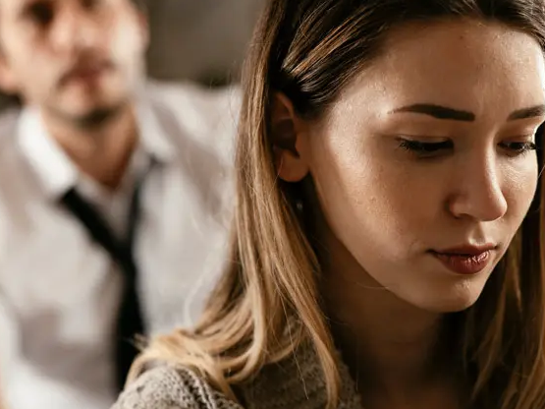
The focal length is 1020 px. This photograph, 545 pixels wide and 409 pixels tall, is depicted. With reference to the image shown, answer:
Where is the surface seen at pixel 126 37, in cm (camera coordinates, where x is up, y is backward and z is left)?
(27, -168, 24)

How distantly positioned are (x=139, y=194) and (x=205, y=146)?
0.14m

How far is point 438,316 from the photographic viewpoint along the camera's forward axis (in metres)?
0.98

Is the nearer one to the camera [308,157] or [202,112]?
[308,157]

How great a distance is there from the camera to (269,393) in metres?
0.90

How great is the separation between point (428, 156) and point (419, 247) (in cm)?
7

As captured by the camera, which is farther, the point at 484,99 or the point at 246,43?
the point at 246,43

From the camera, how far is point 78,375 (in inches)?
61.7

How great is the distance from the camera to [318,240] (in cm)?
95

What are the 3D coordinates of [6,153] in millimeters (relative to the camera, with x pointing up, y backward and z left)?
(80, -1664, 426)

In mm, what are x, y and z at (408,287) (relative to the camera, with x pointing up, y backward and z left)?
(-68, -835, -112)

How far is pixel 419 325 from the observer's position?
0.96m

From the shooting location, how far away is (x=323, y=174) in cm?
87

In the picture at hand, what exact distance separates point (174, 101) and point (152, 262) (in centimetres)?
31

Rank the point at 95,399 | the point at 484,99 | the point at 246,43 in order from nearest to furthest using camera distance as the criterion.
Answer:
1. the point at 484,99
2. the point at 246,43
3. the point at 95,399

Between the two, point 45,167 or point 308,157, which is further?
point 45,167

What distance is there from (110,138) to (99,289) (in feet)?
0.80

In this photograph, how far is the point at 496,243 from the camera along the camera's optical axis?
817 mm

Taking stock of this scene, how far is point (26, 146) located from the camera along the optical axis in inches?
65.6

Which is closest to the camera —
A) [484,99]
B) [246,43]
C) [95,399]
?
[484,99]

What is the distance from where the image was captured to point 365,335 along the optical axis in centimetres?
95

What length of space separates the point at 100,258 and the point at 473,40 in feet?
2.98

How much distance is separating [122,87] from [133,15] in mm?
195
